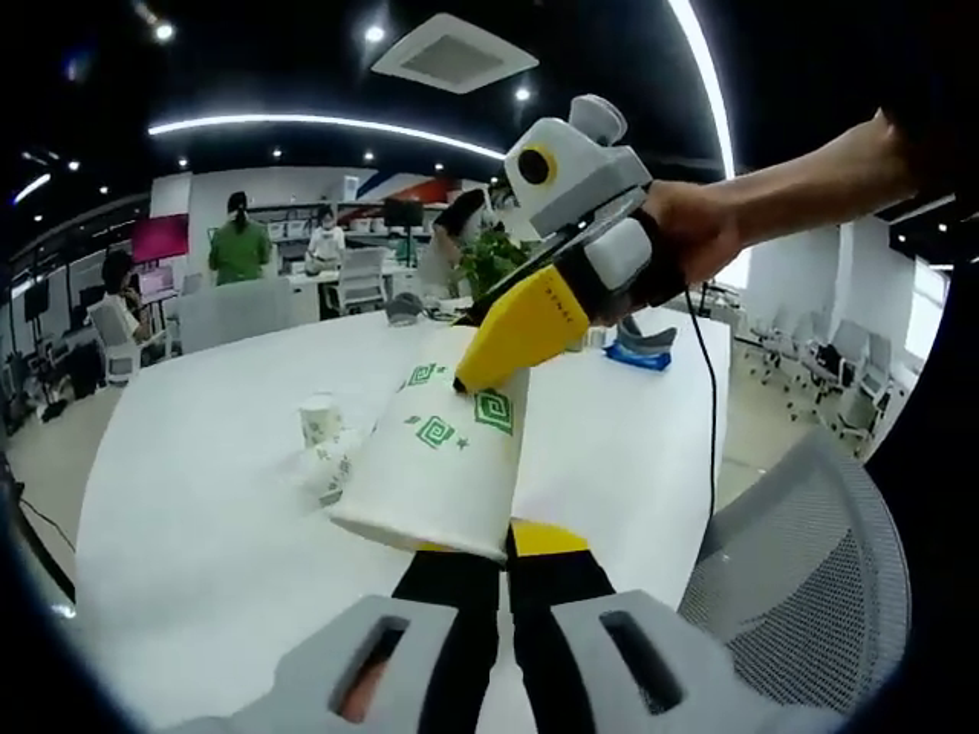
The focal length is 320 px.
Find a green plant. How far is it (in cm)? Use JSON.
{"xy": [494, 256], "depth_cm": 77.2}
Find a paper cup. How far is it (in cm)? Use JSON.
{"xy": [321, 421], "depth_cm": 33.6}
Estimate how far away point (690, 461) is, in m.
0.402
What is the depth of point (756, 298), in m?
3.809
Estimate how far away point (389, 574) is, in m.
0.232
